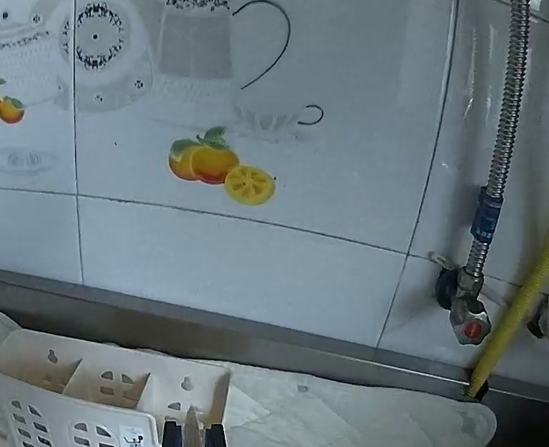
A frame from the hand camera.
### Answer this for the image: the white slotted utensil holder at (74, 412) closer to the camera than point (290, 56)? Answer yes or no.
Yes.

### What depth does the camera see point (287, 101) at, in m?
0.370 m from the camera.

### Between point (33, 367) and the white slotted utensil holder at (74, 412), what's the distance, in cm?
About 9.0 cm, straight-line.

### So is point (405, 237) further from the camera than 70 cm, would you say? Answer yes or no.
No.

